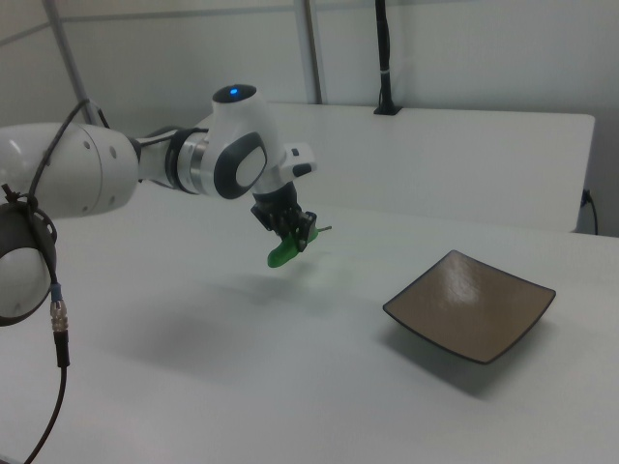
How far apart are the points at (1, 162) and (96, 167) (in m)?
0.097
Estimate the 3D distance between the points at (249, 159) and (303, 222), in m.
0.214
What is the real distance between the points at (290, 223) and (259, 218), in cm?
7.4
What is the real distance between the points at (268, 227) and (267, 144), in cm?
23.1
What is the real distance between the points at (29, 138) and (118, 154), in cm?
9.9
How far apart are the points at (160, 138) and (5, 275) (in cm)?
41.5
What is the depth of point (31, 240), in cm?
54.9
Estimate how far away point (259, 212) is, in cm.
110.1
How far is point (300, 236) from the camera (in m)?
1.088
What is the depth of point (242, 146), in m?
0.862
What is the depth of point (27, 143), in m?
0.595
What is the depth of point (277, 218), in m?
1.077
